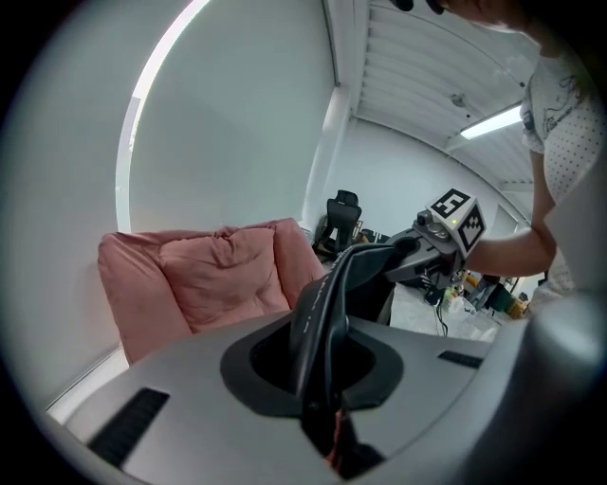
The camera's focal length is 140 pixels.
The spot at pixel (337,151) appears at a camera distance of 1.8 meters.
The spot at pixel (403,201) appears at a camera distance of 2.5 meters.
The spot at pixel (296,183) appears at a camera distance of 1.4 meters.
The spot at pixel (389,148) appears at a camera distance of 2.3 meters.
